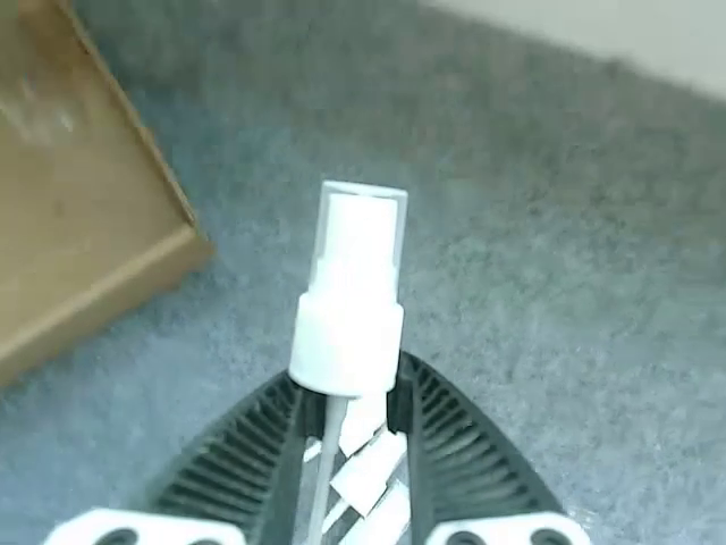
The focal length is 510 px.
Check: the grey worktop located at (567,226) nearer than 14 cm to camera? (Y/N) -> N.
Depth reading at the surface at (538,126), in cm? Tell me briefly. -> Around 29.5 cm.
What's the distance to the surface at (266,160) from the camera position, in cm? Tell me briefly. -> Approximately 28.6 cm.
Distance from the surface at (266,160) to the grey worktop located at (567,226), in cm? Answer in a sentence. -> It's about 17.2 cm.
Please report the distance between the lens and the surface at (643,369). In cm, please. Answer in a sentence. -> That's 26.8 cm.
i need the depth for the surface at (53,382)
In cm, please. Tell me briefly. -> Estimated at 25.8 cm.
